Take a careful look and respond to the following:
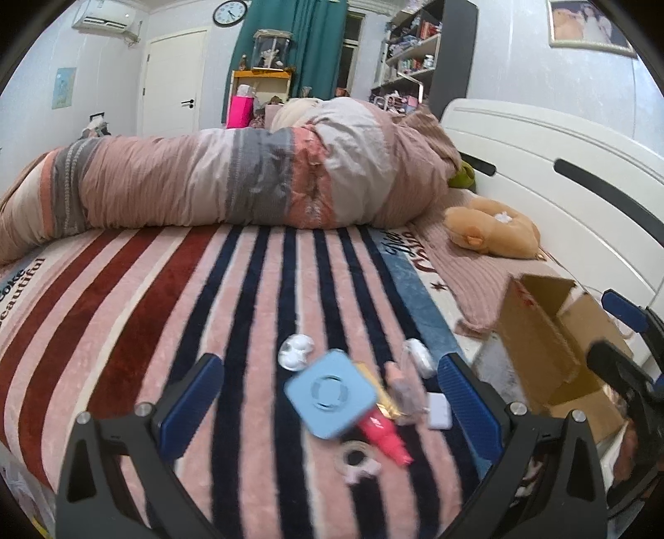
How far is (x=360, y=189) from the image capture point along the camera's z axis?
1.915ft

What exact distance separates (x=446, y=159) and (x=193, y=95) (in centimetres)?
304.0

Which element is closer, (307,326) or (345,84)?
(307,326)

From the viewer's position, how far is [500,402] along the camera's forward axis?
68 millimetres

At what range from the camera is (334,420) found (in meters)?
0.229

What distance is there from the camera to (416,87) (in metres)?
1.441

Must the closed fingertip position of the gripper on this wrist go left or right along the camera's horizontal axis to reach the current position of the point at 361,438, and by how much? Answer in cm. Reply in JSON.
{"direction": "right", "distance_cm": 3.5}

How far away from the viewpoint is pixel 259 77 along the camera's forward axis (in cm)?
200.8

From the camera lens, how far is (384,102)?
1.831 metres

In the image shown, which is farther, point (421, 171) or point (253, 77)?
point (253, 77)

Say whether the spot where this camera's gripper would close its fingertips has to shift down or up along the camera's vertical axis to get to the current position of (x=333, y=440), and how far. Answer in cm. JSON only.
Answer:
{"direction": "down", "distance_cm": 14.1}

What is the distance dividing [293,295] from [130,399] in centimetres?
31.1

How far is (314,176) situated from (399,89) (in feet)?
6.403

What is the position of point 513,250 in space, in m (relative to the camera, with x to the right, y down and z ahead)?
(0.444, -0.074, 0.502)

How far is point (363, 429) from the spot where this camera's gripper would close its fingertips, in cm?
17.5

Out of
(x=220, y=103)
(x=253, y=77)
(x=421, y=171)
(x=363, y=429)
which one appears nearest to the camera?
(x=363, y=429)

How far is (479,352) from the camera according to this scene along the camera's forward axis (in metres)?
0.327

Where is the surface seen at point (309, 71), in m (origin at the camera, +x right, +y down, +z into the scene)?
(-0.232, -2.287, 2.068)

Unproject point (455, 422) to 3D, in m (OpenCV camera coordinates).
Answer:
(0.164, 0.187, 0.269)

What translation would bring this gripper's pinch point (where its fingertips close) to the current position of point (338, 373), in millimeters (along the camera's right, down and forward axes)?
(8, 65, 132)

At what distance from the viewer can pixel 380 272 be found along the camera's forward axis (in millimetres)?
545

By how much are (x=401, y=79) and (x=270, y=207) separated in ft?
6.061

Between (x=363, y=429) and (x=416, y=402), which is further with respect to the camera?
(x=416, y=402)

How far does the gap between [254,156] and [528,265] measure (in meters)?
0.695

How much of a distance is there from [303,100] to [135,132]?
2.354 metres

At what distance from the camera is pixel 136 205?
45.8 cm

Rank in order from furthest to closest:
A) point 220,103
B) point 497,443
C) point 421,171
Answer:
point 220,103, point 421,171, point 497,443
